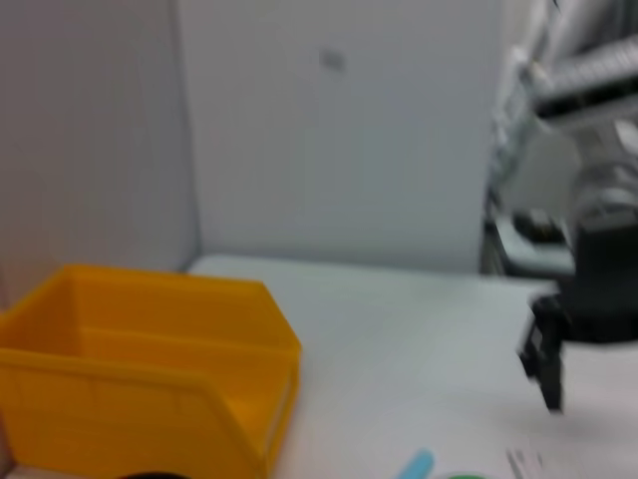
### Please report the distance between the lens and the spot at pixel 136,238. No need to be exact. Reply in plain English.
Along the camera's viewing axis, the spot at pixel 136,238 is 69cm out.

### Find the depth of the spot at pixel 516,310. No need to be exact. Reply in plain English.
Measured from the camera, the spot at pixel 516,310 is 73cm away.

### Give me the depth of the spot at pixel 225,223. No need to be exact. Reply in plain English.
The range from the camera to the spot at pixel 225,223 is 87cm.

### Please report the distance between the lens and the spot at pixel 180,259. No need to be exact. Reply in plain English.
The spot at pixel 180,259 appears at a camera distance of 83cm.

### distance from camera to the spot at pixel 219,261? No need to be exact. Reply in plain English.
The distance from the camera to the spot at pixel 219,261 is 86cm.

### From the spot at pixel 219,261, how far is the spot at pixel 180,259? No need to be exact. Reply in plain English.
The distance from the spot at pixel 219,261 to the spot at pixel 180,259 is 6cm.

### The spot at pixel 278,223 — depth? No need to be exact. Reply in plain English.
Relative to the camera, the spot at pixel 278,223 sits at a depth of 86cm.

